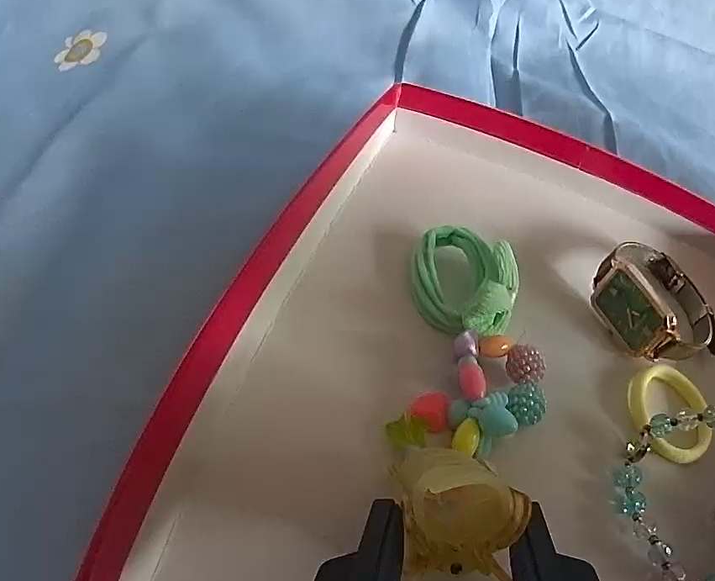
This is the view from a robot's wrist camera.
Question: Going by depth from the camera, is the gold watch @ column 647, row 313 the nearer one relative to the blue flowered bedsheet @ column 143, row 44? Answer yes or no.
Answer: yes

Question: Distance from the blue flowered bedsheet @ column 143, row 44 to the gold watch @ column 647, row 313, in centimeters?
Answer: 38.0 cm

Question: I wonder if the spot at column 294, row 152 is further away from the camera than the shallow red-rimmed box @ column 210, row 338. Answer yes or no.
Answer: yes

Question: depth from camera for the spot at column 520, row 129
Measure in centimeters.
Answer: 23.6 cm

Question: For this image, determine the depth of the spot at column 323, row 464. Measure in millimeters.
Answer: 137 mm

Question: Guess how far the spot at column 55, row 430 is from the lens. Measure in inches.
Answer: 6.0 in

